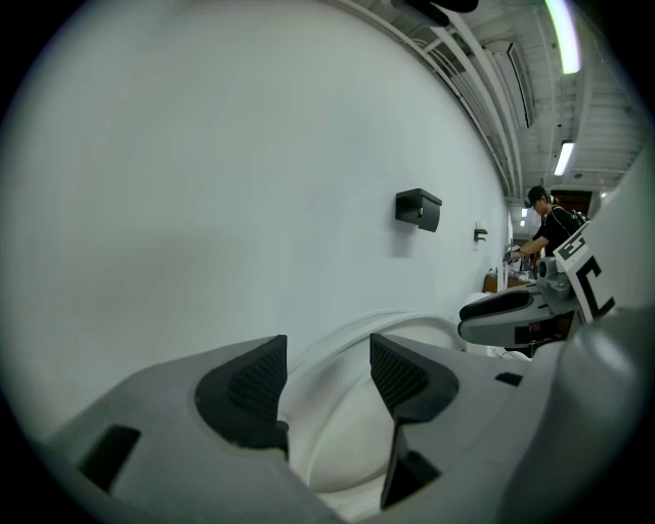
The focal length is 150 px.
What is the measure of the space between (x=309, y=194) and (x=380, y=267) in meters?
0.341

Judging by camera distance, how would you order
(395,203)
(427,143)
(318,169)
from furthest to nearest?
(427,143)
(395,203)
(318,169)

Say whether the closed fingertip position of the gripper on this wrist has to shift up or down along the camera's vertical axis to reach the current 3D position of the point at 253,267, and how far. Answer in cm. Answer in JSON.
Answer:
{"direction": "up", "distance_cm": 3.6}

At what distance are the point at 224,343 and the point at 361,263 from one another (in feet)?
1.517

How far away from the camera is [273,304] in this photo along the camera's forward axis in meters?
0.381

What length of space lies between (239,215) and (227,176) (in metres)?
0.097

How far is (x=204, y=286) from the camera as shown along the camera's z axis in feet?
0.978

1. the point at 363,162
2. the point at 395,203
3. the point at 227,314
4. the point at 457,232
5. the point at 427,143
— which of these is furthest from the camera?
the point at 457,232

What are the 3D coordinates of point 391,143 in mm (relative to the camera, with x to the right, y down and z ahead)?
(247, -454, 492)

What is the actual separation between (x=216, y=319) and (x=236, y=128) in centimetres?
47.4

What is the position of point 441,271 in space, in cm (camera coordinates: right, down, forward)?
(65.3, 6.6, 76.9)

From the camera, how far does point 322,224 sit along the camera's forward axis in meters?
0.415

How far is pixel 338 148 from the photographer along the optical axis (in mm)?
401

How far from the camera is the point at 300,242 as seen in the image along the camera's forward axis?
15.48 inches

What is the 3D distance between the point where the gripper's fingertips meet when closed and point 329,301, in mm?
353

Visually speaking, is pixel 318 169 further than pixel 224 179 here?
Yes

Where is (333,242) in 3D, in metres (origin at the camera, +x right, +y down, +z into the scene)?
(0.015, -0.052, 0.436)

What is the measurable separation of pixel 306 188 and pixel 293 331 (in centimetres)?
39.4

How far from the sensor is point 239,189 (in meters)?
0.308

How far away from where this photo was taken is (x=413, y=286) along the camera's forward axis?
647mm

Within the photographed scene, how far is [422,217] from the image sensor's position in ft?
1.522

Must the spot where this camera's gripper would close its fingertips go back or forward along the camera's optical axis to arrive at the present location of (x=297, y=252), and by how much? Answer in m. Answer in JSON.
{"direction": "forward", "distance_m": 0.283}

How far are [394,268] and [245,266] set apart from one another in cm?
50.9

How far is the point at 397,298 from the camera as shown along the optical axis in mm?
603

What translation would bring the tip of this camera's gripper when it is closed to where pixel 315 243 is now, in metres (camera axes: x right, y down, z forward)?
(-0.041, -0.100, 0.303)

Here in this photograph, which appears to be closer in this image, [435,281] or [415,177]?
[415,177]

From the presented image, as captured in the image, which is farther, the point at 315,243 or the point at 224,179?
the point at 315,243
